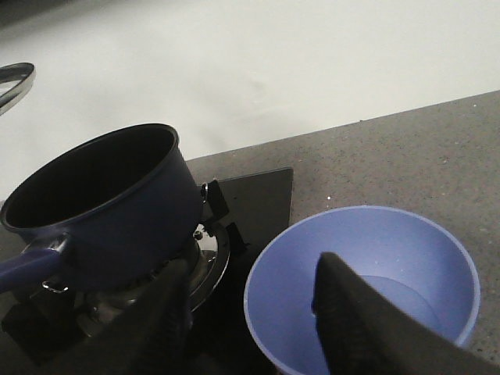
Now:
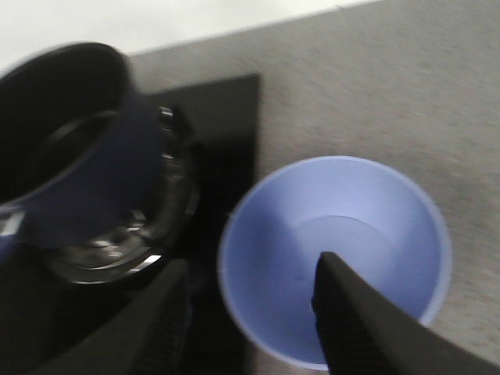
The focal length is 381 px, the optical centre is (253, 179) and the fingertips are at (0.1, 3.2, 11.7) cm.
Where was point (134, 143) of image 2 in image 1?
[175, 193]
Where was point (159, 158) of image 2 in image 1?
[195, 225]
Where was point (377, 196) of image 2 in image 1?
[404, 246]
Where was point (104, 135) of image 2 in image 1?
[151, 174]
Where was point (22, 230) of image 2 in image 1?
[66, 254]
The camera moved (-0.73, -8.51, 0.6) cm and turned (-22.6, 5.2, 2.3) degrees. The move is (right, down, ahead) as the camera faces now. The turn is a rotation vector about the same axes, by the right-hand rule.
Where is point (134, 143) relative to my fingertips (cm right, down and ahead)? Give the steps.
Match in image 1: (175, 193)
Lens distortion: small
With the camera's turn undone = (175, 193) rotated by (22.6, -5.2, -2.3) degrees = (129, 39)
Parallax in y = 39 - 143 = -104 px
Pixels from centre = 39 - 179 = -140 px
Depth = (focal length * move down - pixels from centre * move ahead) / parallax = (381 * (-8.51) - (-140) * 0.6) / (-104) = (-3242.31 - (-84)) / (-104) = -3158.31 / (-104) = 30.4 cm
Right of the camera = (x - centre x) * depth / focal length = (134 - 253) * 30.4 / 381 = -9.5 cm
Down from the camera = (y - centre y) * depth / focal length = (143 - 179) * 30.4 / 381 = -2.9 cm
From the fingertips = (right, down, depth) - fingertips = (-9.5, -2.9, 30.4) - (0.1, 3.2, 11.7) = (-9.6, -6.1, 18.7) cm
Is that point where the fingertips would close? no
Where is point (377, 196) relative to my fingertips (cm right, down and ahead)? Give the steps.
Match in image 1: (404, 246)
Lens distortion: small
With the camera's turn undone = (404, 246) rotated by (22.6, -5.2, -2.3) degrees = (366, 88)
Parallax in y = 88 - 196 = -108 px
Pixels from centre = 88 - 179 = -91 px
Depth = (focal length * move down - pixels from centre * move ahead) / parallax = (381 * (-8.51) - (-91) * 0.6) / (-108) = (-3242.31 - (-54.6)) / (-108) = -3187.71 / (-108) = 29.5 cm
Right of the camera = (x - centre x) * depth / focal length = (377 - 253) * 29.5 / 381 = 9.6 cm
Down from the camera = (y - centre y) * depth / focal length = (196 - 179) * 29.5 / 381 = 1.3 cm
From the fingertips = (right, down, depth) - fingertips = (9.6, 1.3, 29.5) - (0.1, 3.2, 11.7) = (9.5, -1.9, 17.8) cm
Is that point where the fingertips would close? no
